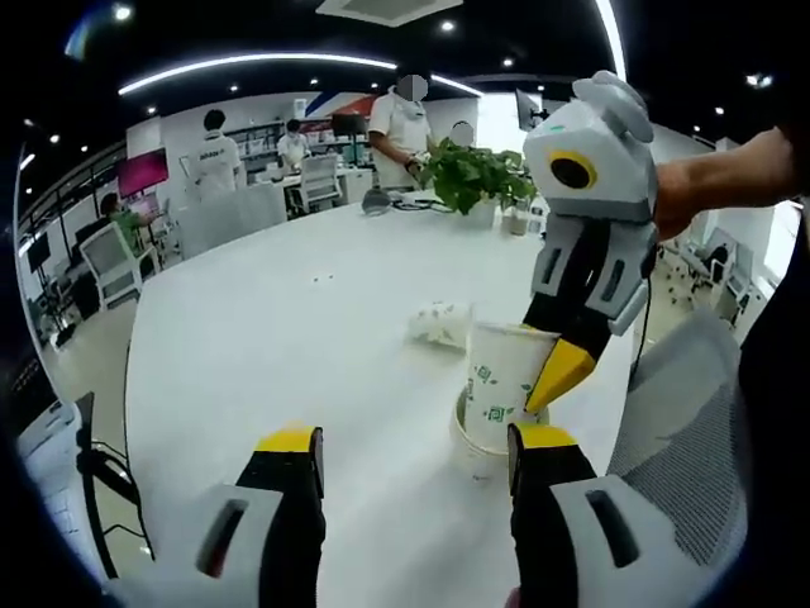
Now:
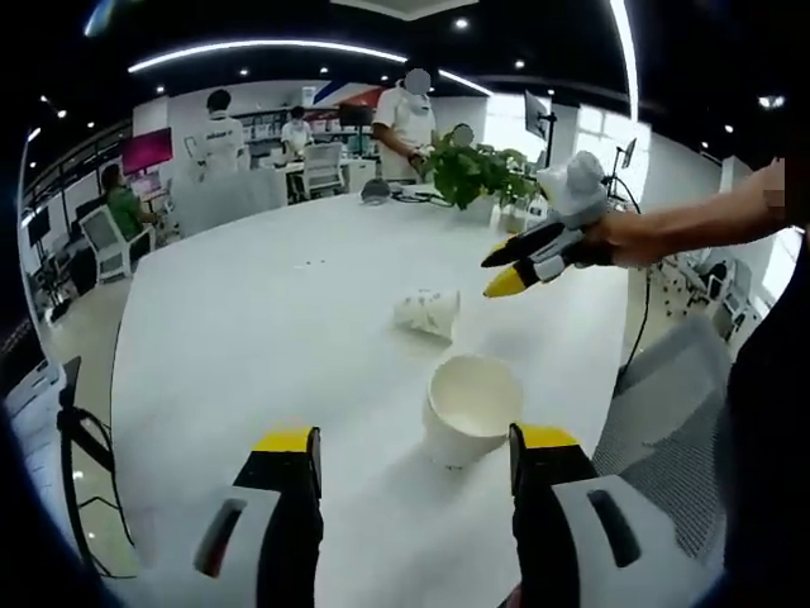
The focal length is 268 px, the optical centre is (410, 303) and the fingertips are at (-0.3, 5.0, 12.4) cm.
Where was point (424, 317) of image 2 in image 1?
[439, 329]
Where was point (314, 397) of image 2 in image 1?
[329, 413]
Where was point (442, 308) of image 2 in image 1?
[456, 320]
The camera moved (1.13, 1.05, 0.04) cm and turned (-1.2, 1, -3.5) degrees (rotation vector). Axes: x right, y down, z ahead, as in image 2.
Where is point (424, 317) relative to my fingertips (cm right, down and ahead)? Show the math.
Same point in image 1: (439, 329)
Lens distortion: small
Without the rotation = (439, 329) rotated by (1.2, -1, 3.5) degrees = (433, 325)
Shift in x = 433 - 424 = 9 px, too small to triangulate
Depth ≈ 35.7 cm
Right of the camera = (x - centre x) * depth / focal length = (424 - 410) * 35.7 / 268 = 1.9 cm
Down from the camera = (y - centre y) * depth / focal length = (317 - 303) * 35.7 / 268 = 1.9 cm
Offset = (right, down, depth) - fingertips = (1.9, 1.9, 35.7) - (-0.3, 5.0, 12.4) = (2.2, -3.1, 23.3) cm
If I closed now, would that point be between the fingertips? no
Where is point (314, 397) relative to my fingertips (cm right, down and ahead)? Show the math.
Same point in image 1: (329, 413)
Lens distortion: too large to triangulate
Depth ≈ 28.2 cm
Right of the camera ≈ -11.1 cm
Down from the camera ≈ 10.8 cm
Offset = (right, down, depth) - fingertips = (-11.1, 10.8, 28.2) - (-0.3, 5.0, 12.4) = (-10.8, 5.8, 15.8) cm
If I closed now, would that point be between the fingertips? no
